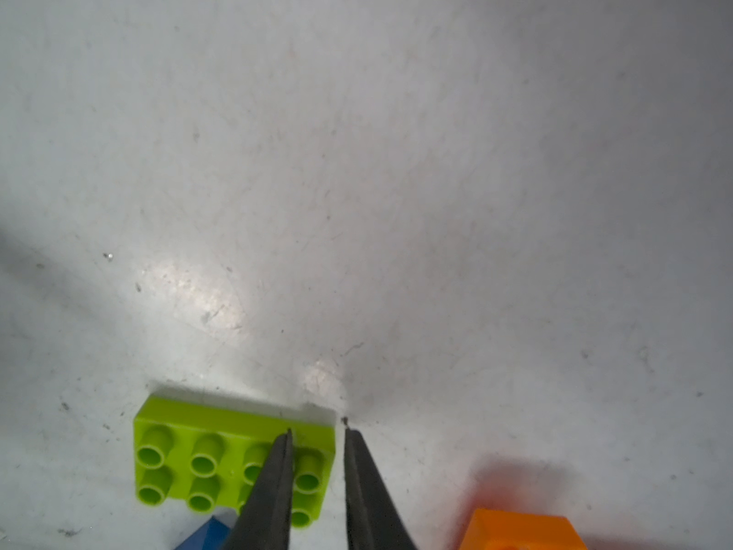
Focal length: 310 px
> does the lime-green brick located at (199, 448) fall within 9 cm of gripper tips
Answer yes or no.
yes
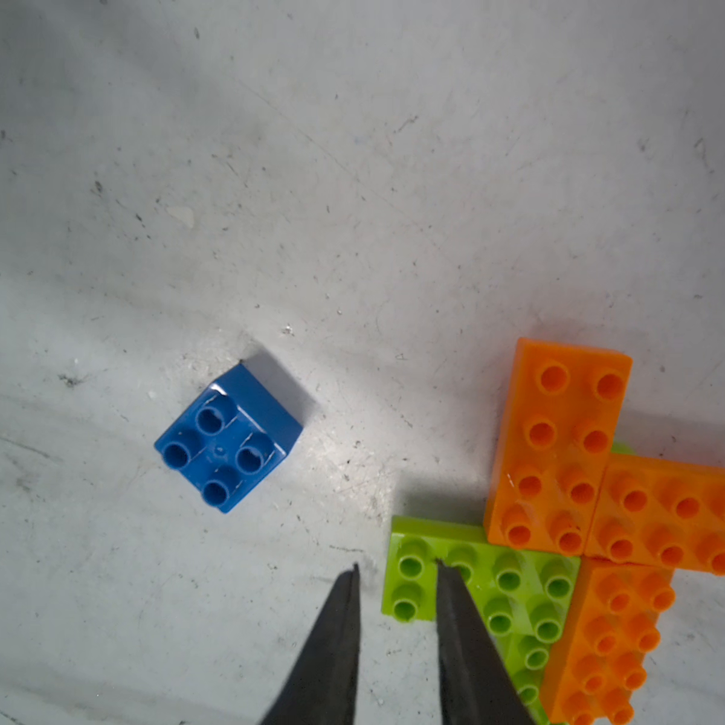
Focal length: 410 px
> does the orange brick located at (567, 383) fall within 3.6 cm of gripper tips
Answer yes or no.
no
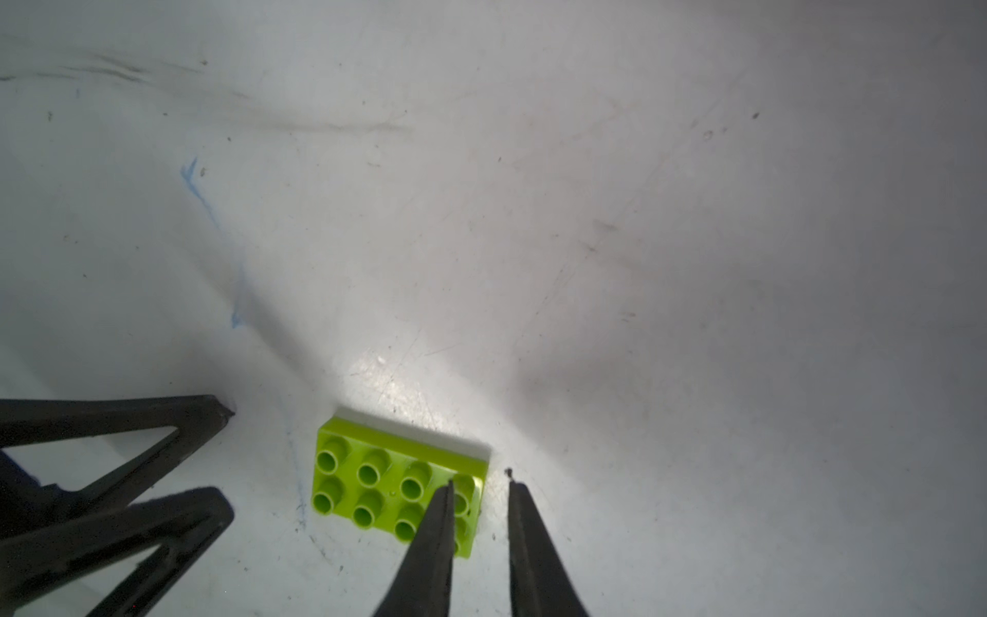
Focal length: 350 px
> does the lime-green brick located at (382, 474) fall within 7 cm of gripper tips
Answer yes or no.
yes
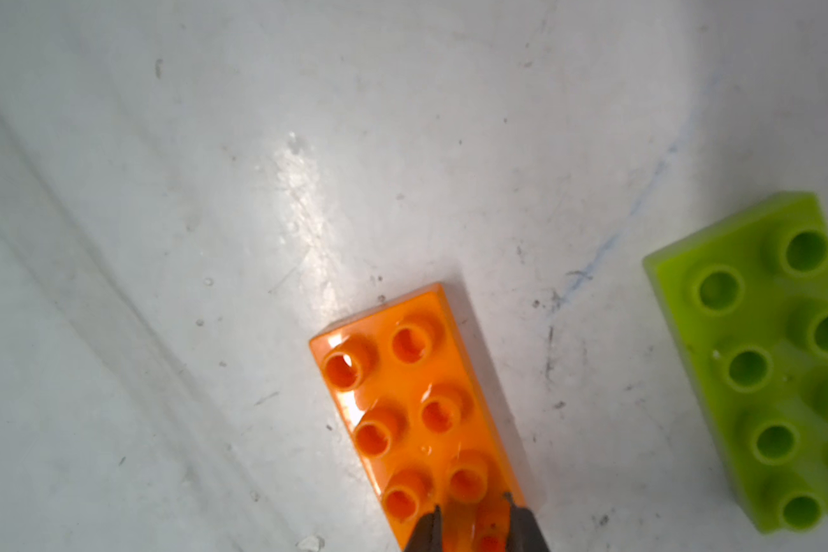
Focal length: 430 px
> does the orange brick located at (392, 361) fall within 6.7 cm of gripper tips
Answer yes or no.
yes
